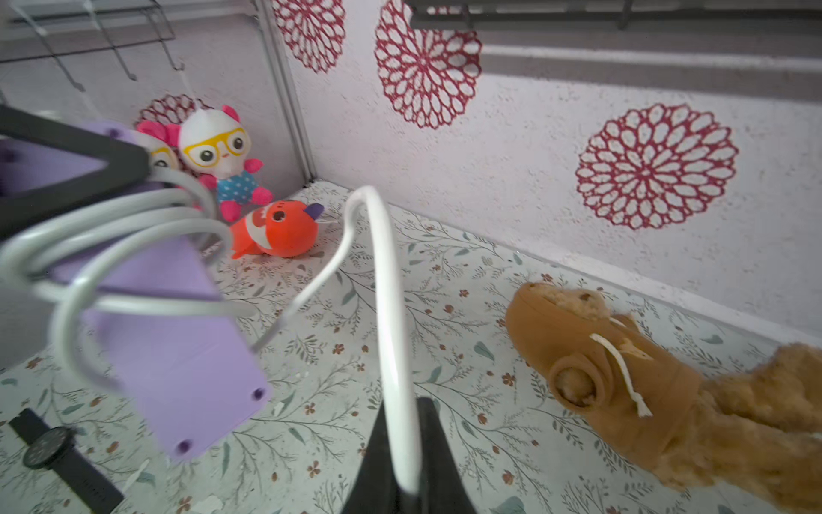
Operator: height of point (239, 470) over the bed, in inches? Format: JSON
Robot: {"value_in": 0.0}
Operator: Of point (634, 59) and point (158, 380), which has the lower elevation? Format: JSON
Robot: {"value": "point (158, 380)"}
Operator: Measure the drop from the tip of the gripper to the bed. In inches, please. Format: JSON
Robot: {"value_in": 10.6}
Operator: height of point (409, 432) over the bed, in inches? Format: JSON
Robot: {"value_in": 11.6}
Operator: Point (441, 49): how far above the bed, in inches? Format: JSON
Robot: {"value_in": 11.5}
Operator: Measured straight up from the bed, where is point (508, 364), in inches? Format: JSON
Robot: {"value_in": 0.0}
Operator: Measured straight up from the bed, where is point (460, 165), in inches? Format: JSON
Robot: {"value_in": 4.6}
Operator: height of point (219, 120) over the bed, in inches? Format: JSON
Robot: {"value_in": 8.2}
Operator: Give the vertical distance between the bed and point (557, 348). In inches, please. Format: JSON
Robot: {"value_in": 2.5}
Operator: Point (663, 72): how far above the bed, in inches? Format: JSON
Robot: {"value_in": 11.1}
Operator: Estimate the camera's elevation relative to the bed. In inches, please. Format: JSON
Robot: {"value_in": 14.5}
